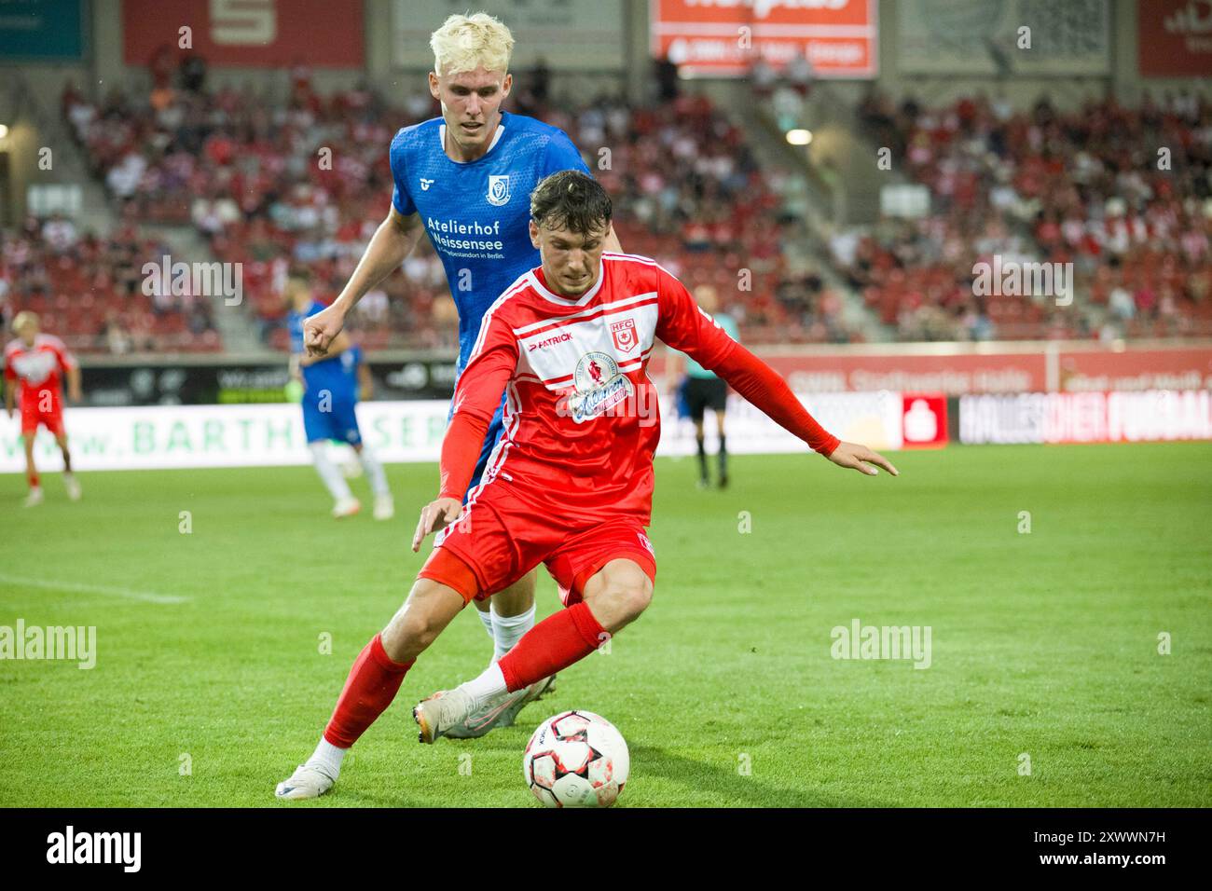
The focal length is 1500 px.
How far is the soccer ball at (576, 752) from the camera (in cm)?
458.2
